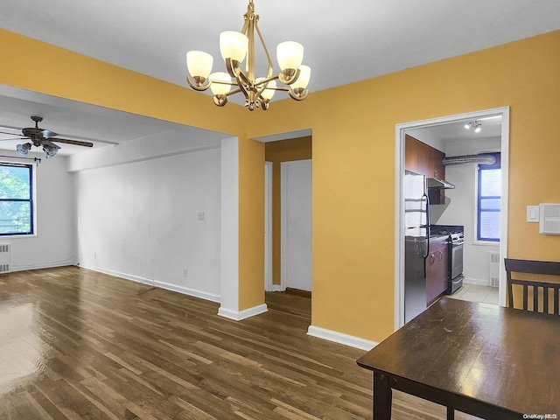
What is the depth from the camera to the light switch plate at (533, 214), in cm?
231.7
